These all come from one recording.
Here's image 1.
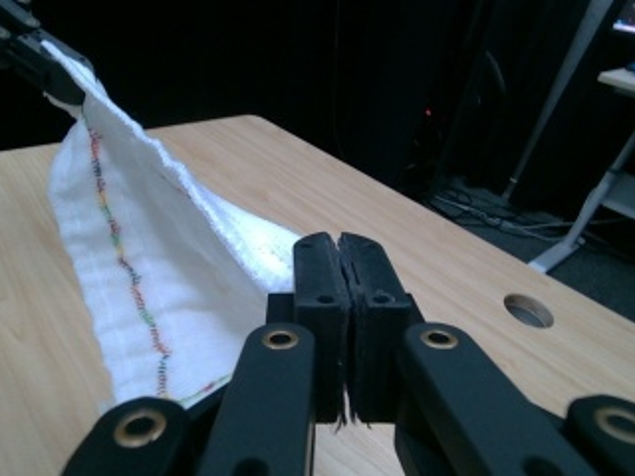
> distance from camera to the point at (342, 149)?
It's about 1.68 metres away.
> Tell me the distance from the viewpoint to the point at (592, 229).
I'd say 2.07 metres.
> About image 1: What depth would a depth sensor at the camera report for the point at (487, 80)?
1.98 metres, roughly.
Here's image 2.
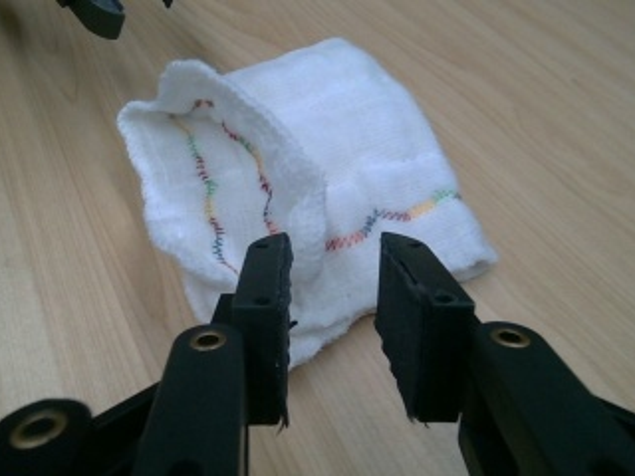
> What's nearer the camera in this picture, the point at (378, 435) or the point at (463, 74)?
Going with the point at (378, 435).
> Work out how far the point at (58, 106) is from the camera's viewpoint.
It's about 0.22 metres away.
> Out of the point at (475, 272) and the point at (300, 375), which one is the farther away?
That would be the point at (475, 272).
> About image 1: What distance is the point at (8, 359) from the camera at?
About 0.29 metres.
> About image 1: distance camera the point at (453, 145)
Around 1.75 metres.
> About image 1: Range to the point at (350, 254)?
It's 0.10 metres away.
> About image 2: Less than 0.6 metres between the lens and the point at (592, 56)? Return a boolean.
true
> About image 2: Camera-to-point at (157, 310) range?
Its depth is about 0.16 metres.
